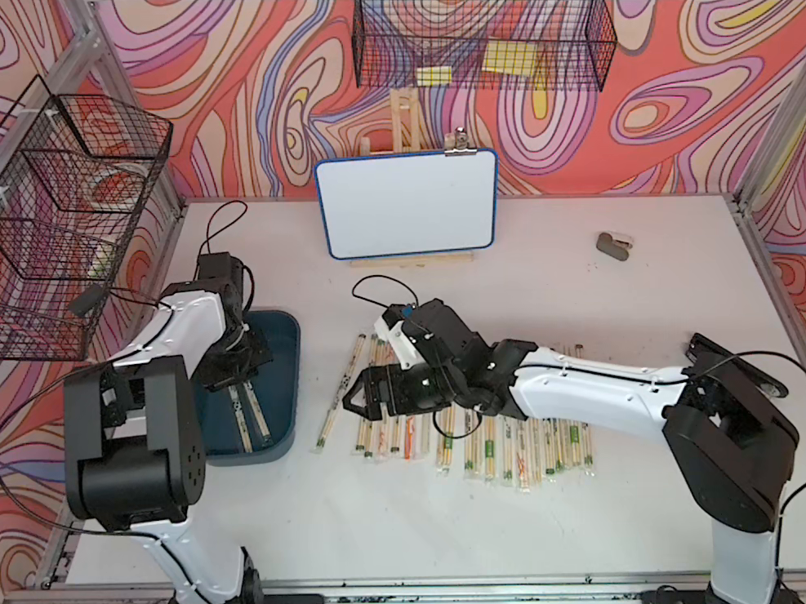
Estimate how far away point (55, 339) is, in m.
0.668
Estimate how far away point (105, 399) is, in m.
0.517
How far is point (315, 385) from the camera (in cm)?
96.8
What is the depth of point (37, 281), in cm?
76.7
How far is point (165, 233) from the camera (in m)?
1.241
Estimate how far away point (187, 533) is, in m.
0.530
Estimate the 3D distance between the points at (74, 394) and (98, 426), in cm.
3.3
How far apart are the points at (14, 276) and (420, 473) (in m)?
0.602
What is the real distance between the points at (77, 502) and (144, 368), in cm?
11.2
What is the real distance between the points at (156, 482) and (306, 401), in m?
0.471
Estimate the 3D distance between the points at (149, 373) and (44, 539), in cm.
57.1
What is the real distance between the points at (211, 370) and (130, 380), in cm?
33.0
